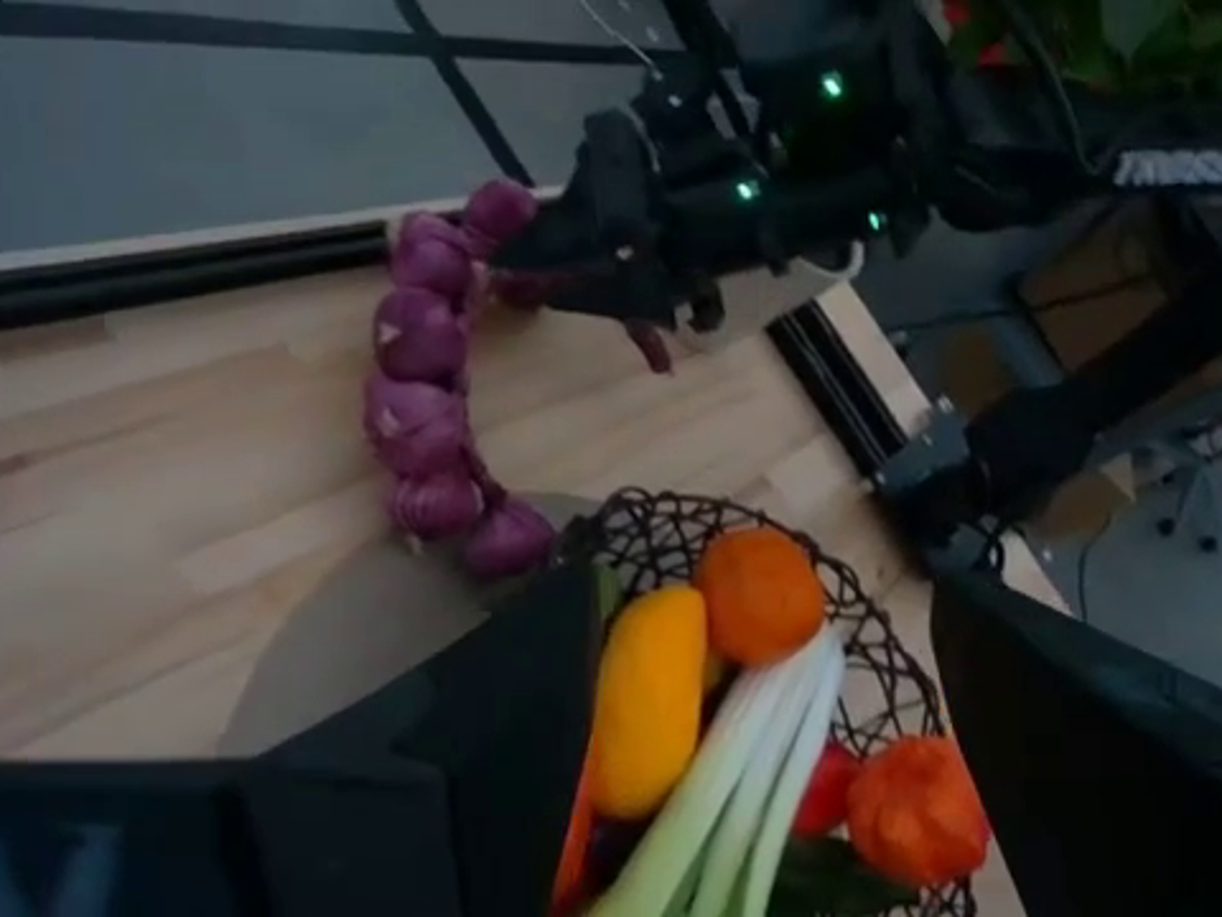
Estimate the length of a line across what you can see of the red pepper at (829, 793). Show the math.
Real size ≈ 4.8 cm
Edges: (814, 833), (846, 749)
Apparent size = sqrt((846 - 814)^2 + (833 - 749)^2) = 90 px
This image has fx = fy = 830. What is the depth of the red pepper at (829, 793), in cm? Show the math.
Distance from the camera = focal length * real size / apparent size = 830 * 4.8 / 90 = 44.3 cm
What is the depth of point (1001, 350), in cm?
231.5
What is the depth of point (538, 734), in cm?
7.9
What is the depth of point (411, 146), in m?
1.802
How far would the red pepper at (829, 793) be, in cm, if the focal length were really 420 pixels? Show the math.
Distance from the camera = focal length * real size / apparent size = 420 * 4.8 / 90 = 22.4 cm
